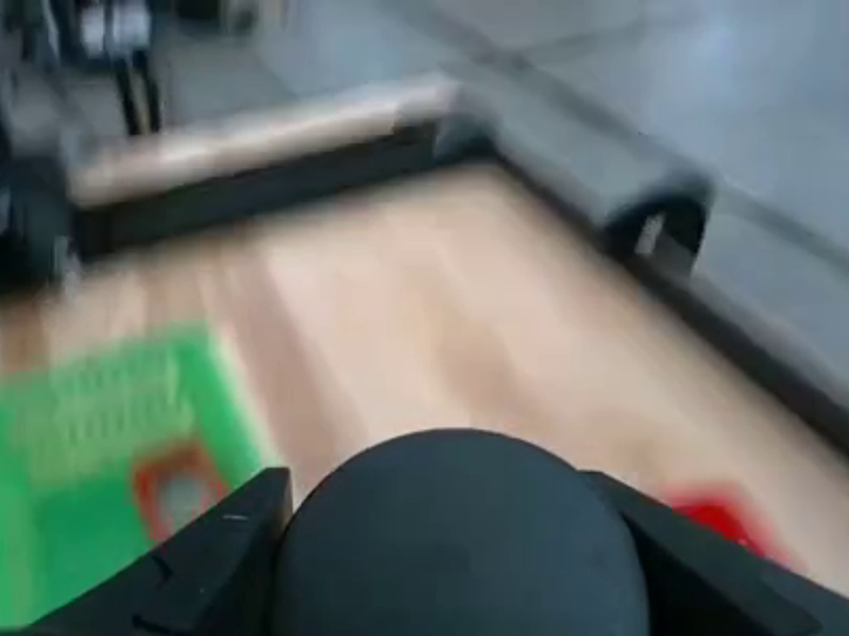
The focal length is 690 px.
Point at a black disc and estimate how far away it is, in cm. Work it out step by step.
Location: (460, 613)
Edge pixels: (274, 595), (642, 591)
Apparent size = √((642 − 274)² + (595 − 591)²) = 368 px
Real size ≈ 4.1 cm
Distance from the camera = focal length × real size ÷ apparent size = 690 × 4.1 ÷ 368 = 7.7 cm
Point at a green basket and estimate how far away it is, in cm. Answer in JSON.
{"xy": [47, 439], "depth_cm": 31.6}
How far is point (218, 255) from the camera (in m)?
0.46
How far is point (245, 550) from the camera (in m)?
0.08
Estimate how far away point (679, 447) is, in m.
0.31
